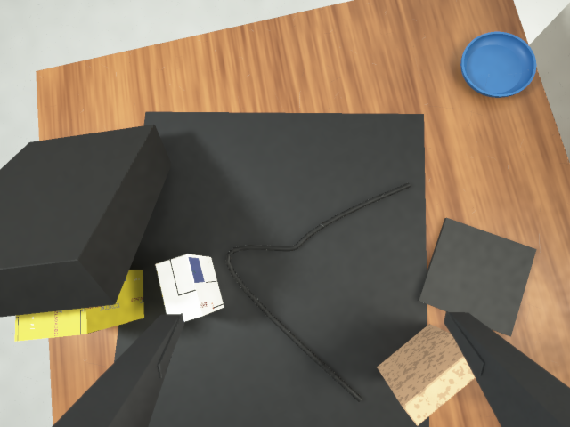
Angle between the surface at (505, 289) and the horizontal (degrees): 0
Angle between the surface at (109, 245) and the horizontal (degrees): 90
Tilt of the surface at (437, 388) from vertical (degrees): 90
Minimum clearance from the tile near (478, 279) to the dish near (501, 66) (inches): 5.0
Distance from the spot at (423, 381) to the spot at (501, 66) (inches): 12.1
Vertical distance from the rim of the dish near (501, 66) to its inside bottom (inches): 0.3
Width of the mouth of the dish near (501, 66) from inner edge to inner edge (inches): 2.5
